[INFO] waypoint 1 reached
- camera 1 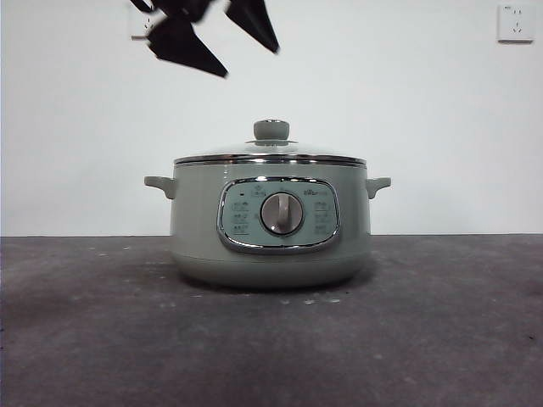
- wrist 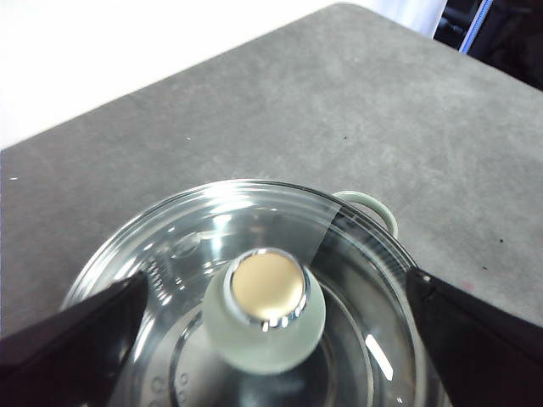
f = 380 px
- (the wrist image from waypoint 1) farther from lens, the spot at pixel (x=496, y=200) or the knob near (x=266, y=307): spot at pixel (x=496, y=200)
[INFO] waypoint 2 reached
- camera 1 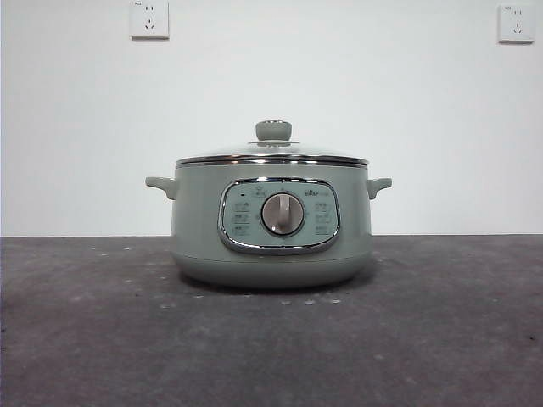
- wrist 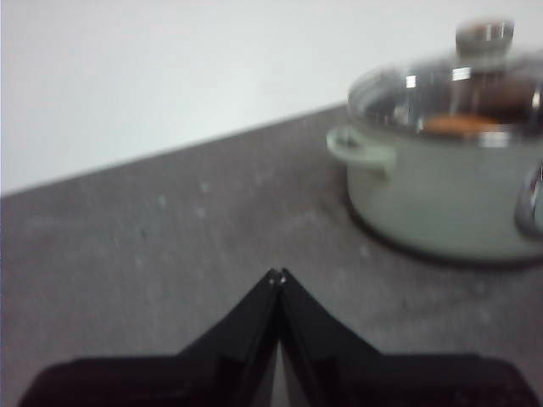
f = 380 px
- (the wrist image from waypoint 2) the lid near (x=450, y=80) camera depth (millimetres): 444
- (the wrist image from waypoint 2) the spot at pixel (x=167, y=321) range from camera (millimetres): 361
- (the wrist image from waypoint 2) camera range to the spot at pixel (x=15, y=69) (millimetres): 600
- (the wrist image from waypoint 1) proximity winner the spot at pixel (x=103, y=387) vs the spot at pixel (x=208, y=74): spot at pixel (x=103, y=387)
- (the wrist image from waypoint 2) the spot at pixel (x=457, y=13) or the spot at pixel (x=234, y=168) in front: spot at pixel (x=234, y=168)
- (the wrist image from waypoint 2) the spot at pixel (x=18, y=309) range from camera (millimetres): 410
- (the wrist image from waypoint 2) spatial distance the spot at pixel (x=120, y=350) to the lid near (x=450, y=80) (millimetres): 443
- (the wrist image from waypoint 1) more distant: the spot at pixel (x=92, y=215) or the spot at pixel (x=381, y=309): spot at pixel (x=92, y=215)
